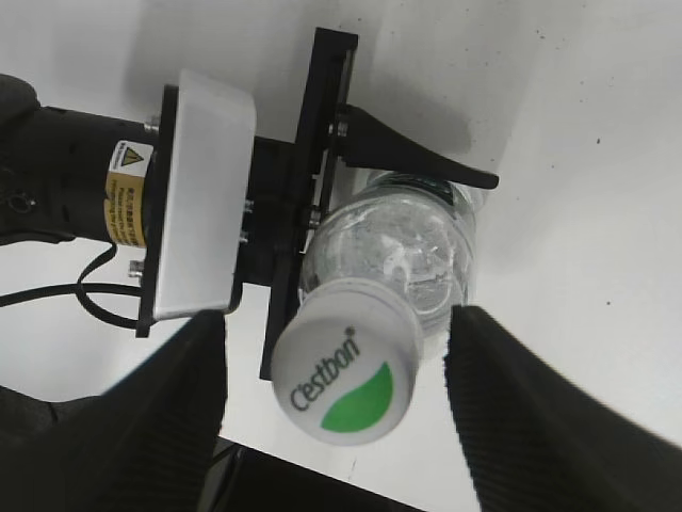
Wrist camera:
The bottle — how much sideways and how much up or down to line up? (Unit: centimeters) Answer in JSON. Use signs: + is right and down.
Answer:
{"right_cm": 1.5, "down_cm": -0.5}
What forward distance along the gripper's axis separates the fingertips from the bottle? (Unit: centimeters) Answer in JSON.
Answer:
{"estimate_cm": 3.3}
Determine how far the end effector tips are from the white cap. (Unit: centimeters) Answer in JSON.
Answer:
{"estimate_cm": 1.5}
